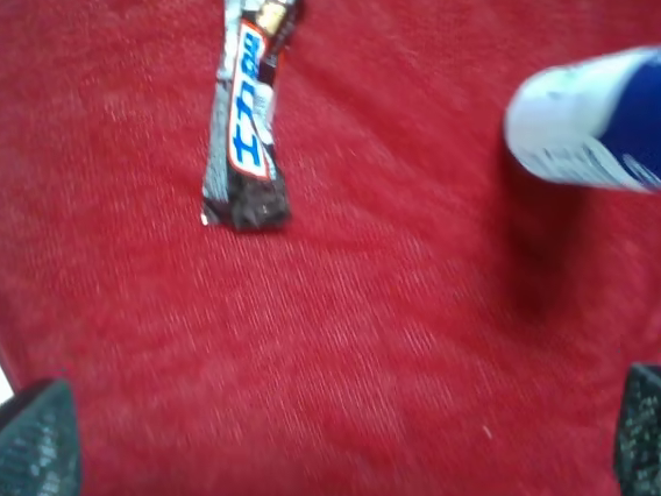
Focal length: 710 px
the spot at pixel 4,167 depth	32 centimetres
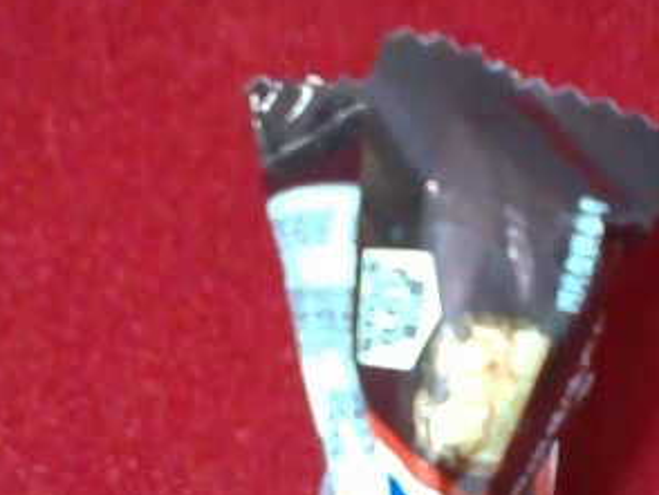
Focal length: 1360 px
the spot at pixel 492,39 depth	14 centimetres
